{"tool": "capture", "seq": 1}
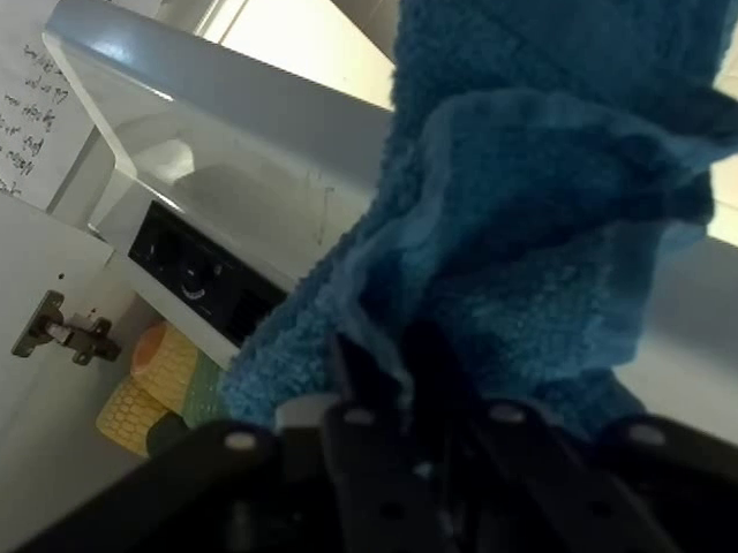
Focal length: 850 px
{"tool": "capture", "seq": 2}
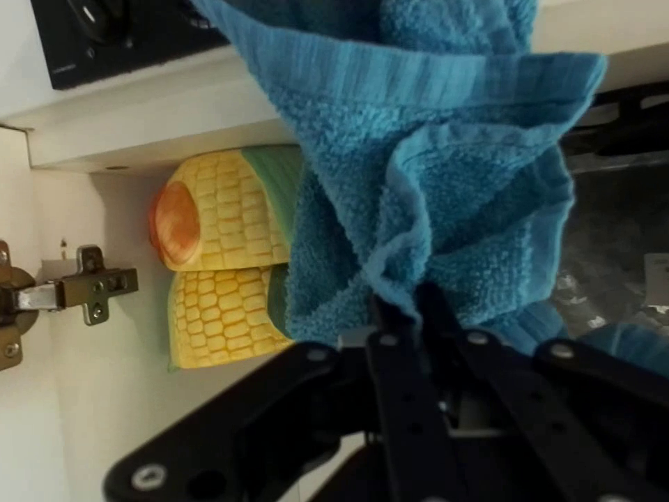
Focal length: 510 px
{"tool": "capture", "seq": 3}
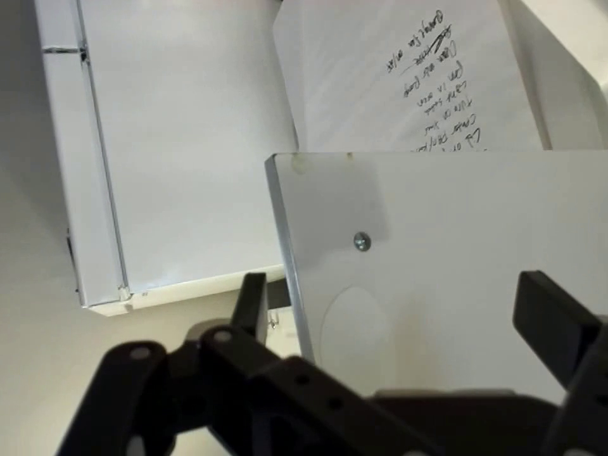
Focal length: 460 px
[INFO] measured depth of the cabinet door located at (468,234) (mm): 253
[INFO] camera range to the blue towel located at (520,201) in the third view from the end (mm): 156
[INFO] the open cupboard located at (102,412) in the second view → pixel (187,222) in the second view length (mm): 143
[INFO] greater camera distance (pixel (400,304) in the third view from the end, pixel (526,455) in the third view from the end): pixel (400,304) in the third view from the end
